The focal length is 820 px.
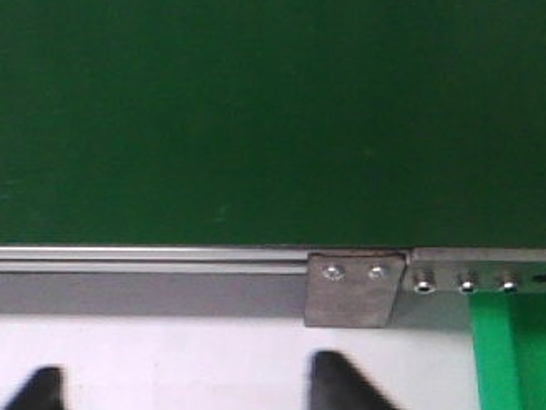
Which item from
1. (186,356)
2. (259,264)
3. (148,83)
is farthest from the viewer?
(186,356)

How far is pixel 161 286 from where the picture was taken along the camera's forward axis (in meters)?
0.354

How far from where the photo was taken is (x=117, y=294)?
1.156ft

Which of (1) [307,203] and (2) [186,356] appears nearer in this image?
(1) [307,203]

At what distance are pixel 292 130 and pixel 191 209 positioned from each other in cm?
5.0

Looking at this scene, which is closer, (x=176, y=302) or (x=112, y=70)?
(x=112, y=70)

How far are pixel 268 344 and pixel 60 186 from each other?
11.0 cm

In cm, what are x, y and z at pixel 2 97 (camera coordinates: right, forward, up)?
(-10.7, 31.5, 4.3)

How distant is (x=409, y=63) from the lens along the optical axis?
0.324 m

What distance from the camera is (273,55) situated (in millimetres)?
325

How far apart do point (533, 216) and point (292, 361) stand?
0.364 feet

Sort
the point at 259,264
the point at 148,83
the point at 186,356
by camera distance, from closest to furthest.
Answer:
1. the point at 259,264
2. the point at 148,83
3. the point at 186,356

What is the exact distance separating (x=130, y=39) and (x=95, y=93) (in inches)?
1.15

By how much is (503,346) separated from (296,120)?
0.372 feet

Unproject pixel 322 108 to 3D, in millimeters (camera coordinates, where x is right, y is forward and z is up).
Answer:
(19, 314, 37)

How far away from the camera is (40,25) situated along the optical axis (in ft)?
1.085

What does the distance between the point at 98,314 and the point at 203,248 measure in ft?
0.278

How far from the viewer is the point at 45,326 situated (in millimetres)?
345

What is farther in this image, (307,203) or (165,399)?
(165,399)

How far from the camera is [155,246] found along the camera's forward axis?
0.288 m

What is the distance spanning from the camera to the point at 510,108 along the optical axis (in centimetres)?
31.4

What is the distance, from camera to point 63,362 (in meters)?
0.338

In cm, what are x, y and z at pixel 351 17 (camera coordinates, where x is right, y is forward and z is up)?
(3.1, 33.4, 7.5)
